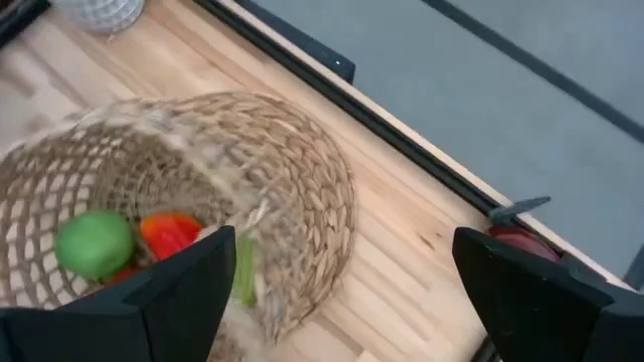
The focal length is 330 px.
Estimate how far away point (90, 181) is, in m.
0.432
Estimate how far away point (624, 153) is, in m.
1.298
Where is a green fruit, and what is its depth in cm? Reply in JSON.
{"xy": [95, 241], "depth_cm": 36.8}
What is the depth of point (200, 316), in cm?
7.9
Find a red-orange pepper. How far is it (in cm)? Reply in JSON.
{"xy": [171, 229], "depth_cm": 38.4}
